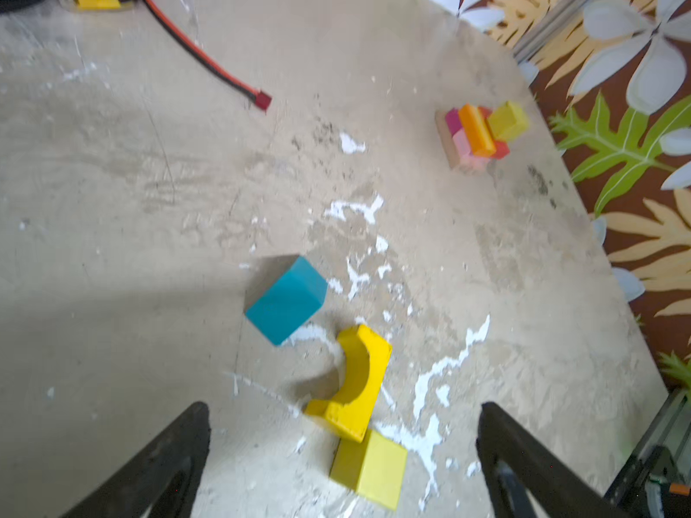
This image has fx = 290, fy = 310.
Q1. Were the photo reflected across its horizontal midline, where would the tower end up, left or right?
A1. Right

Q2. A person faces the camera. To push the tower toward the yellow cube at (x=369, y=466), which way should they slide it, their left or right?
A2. Right

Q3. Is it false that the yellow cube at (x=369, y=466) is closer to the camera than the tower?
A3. No

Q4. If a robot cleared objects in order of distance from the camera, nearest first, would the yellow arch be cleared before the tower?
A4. Yes

